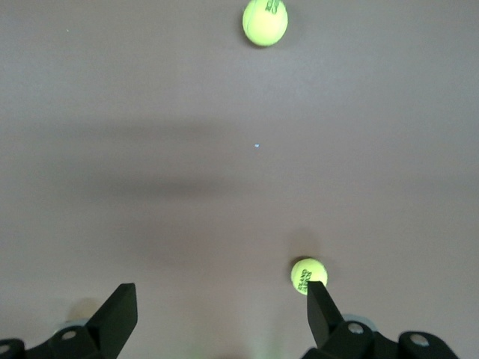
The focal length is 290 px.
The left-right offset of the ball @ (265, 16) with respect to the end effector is 4.8 cm to the right.
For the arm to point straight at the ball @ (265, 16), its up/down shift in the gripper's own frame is 26.3 cm up.
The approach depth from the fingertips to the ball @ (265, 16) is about 27.8 cm.
